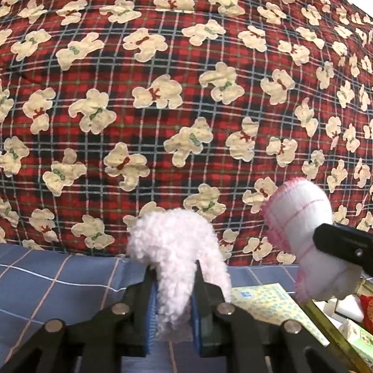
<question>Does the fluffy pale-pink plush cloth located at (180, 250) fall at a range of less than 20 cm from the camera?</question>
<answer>yes</answer>
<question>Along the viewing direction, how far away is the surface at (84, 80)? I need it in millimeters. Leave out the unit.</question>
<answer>285</answer>
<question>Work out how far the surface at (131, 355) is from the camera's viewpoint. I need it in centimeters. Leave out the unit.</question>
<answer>5.9</answer>
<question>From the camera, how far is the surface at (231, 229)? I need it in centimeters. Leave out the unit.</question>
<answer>40.2</answer>
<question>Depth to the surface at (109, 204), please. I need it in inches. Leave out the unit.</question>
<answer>13.3</answer>
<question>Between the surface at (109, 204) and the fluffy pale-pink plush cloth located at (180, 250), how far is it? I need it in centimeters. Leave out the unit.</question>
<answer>26.7</answer>
